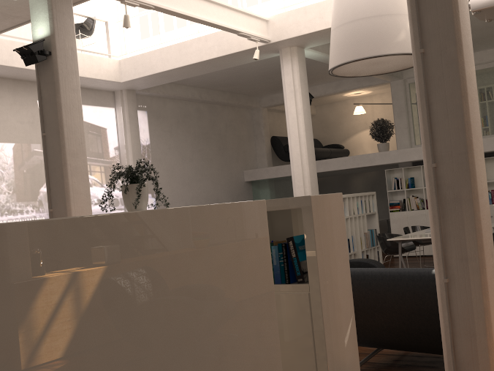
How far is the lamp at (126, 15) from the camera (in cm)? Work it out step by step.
Opposite edges: (125, 2), (125, 28)
Actual size ≈ 38.3 cm
Size in pixels = 28 - 2 = 26 px
Focal length ≈ 650 px
Distance from the camera = focal length * actual size / size in pixels = 650 * 38.3 / 26 = 957.5 cm
